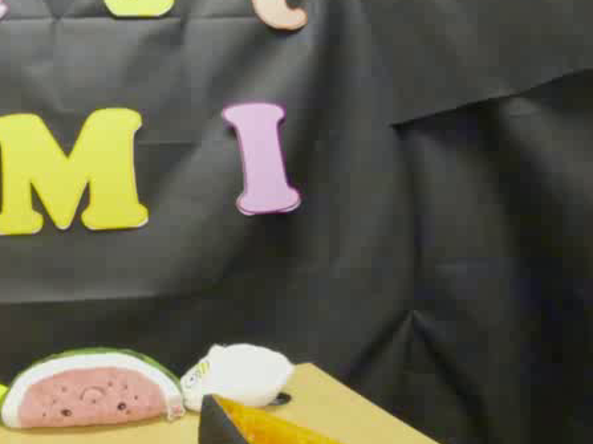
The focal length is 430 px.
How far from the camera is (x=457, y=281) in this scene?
0.987 meters

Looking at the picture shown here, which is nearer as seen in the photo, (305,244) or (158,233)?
(158,233)

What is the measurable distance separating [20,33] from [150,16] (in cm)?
32.9

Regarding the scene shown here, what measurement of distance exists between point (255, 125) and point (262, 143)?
0.171 ft

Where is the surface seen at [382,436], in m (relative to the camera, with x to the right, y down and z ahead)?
(0.173, 0.361, 0.573)

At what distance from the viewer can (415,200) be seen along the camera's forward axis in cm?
109.7

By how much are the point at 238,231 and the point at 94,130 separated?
0.407 meters

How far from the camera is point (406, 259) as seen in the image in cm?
109.6

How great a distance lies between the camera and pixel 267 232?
0.981 meters

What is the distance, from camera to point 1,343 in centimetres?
70.8

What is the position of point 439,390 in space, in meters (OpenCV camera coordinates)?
(0.426, 0.474, 0.990)

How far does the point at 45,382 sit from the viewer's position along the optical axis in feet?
1.654

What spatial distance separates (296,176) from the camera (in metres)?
1.017

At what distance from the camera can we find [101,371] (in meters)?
0.558

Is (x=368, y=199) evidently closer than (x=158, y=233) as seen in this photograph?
No

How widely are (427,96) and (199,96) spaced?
1.881 ft

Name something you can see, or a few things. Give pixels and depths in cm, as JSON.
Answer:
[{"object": "white plush", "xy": [238, 375], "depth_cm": 64.4}, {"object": "watermelon-slice plush", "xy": [92, 387], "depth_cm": 53.6}]

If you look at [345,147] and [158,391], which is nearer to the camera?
[158,391]
